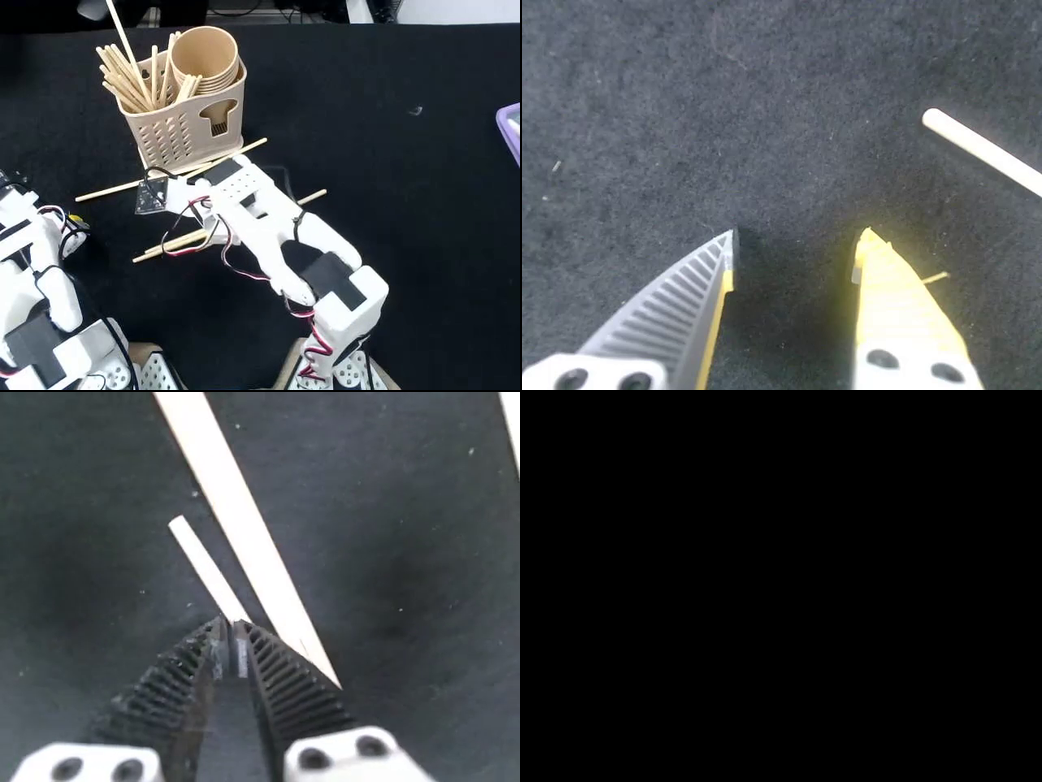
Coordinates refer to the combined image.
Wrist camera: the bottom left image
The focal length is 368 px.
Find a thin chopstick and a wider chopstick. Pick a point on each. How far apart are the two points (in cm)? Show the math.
Thin chopstick: pixel (204, 566), depth ~ 13.1 cm
Wider chopstick: pixel (236, 523), depth ~ 12.4 cm
Difference across the image ~ 1.9 cm
Depth difference = 13.1 - 12.4 = 0.7 cm
Straight-line distance = sqrt(difference across the image**2 + depth difference**2) = sqrt(1.9**2 + 0.7**2) = 2.0 cm
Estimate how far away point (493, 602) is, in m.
0.14
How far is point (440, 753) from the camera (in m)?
0.17
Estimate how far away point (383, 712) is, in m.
0.16
